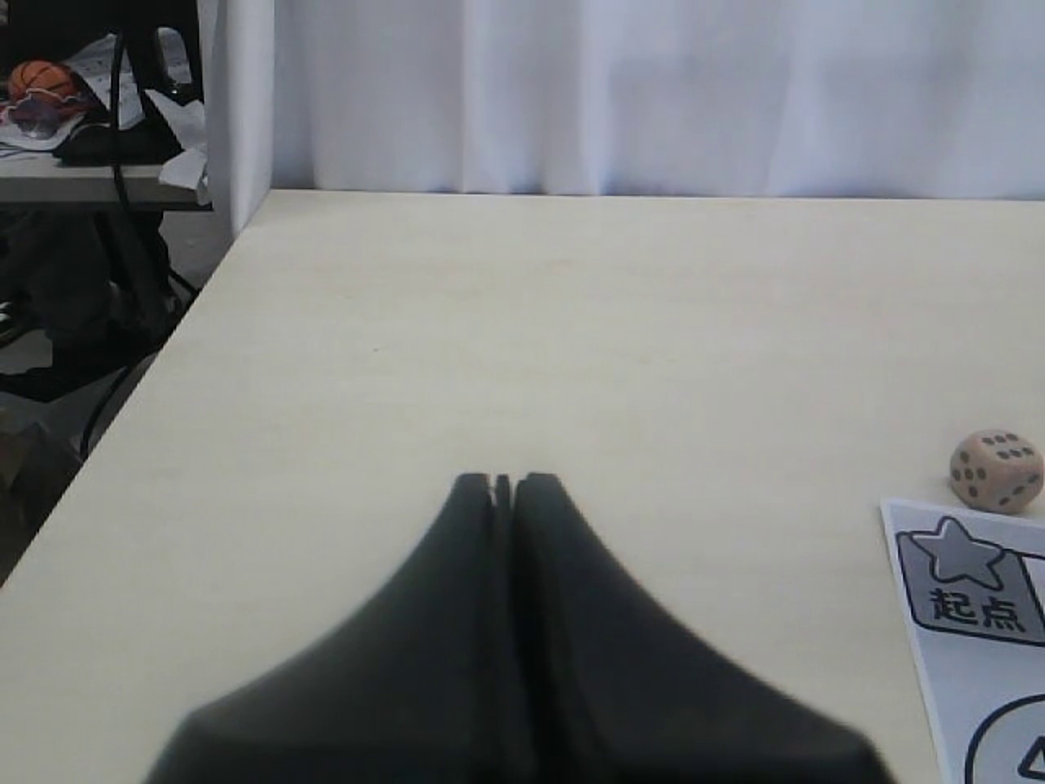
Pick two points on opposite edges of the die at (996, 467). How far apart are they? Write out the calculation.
Physical size: about 3.7 cm
Edges: (996, 430), (996, 512)
Size in the image = 512 - 430 = 82 px
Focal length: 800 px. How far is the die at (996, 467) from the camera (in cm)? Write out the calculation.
Distance = focal length * physical size / size in the image = 800 * 3.7 / 82 = 36.1 cm
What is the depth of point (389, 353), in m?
0.496
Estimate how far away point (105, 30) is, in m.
0.877
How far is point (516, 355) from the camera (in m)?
0.491
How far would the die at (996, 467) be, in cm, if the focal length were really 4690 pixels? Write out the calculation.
Distance = focal length * physical size / size in the image = 4690 * 3.7 / 82 = 211.6 cm
